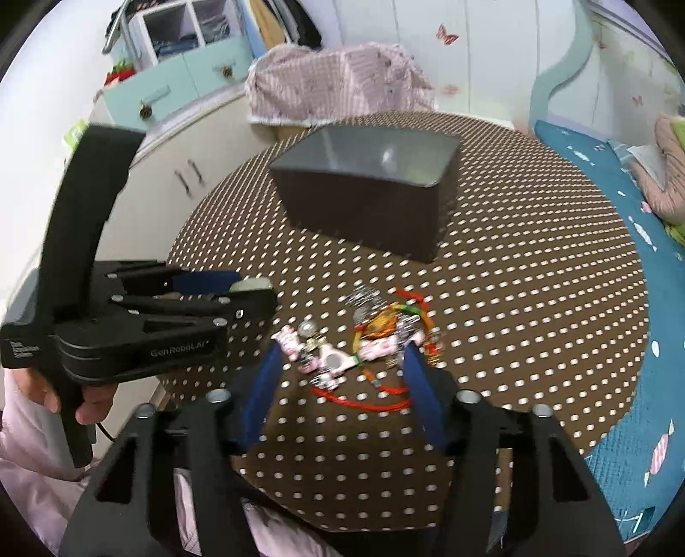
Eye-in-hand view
- is the surface at [418, 314] more distant from the lens than the surface at [481, 360]
(a) No
(b) Yes
- (b) Yes
- is the surface at [385, 480] more distant from the lens than the surface at [375, 302]
(a) Yes
(b) No
- (b) No
- is the surface at [362, 184] more distant from the lens than the surface at [172, 138]
(a) Yes
(b) No
- (b) No
- Can you estimate how far the surface at [385, 480] is from the surface at [172, 138]?
(a) 102.9 cm
(b) 823.8 cm
(c) 205.9 cm
(d) 411.8 cm
- (a) 102.9 cm
- What depth would a depth sensor at the camera report for the surface at [362, 350]?
(a) 14.7 cm
(b) 5.4 cm
(c) 3.3 cm
(d) 8.9 cm
- (a) 14.7 cm
- Distance from the surface at [375, 302] to the surface at [481, 360]?
(a) 1.7 cm
(b) 8.0 cm
(c) 3.7 cm
- (b) 8.0 cm
- Next, the distance between the surface at [418, 314] and the surface at [362, 350].
(a) 18.2 cm
(b) 8.8 cm
(c) 37.4 cm
(d) 4.3 cm
- (d) 4.3 cm
